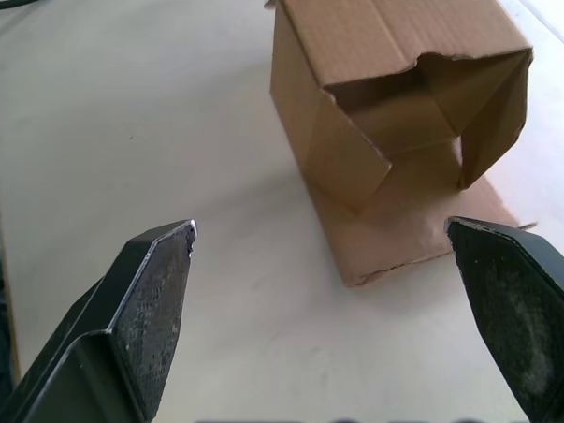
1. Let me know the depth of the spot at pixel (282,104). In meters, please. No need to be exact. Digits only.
0.20
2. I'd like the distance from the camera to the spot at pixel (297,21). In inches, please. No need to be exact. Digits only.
6
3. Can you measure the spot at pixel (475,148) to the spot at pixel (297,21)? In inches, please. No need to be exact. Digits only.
4
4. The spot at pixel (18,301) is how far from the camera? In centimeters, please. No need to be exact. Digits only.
16
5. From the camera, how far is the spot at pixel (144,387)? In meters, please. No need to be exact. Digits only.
0.07
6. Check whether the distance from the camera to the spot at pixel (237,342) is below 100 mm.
No.
